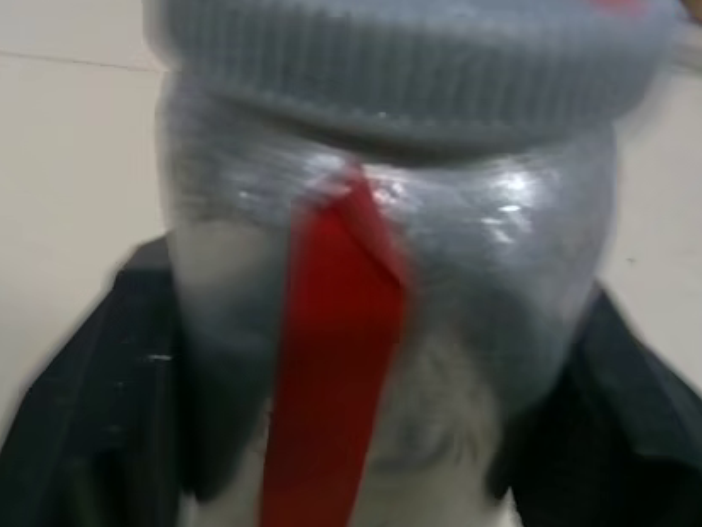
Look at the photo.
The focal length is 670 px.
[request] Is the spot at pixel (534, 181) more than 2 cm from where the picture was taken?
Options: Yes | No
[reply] Yes
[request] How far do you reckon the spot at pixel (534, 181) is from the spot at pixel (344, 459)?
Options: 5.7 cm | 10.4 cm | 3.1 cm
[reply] 3.1 cm
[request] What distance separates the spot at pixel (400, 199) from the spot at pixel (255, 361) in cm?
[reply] 2.1 cm.
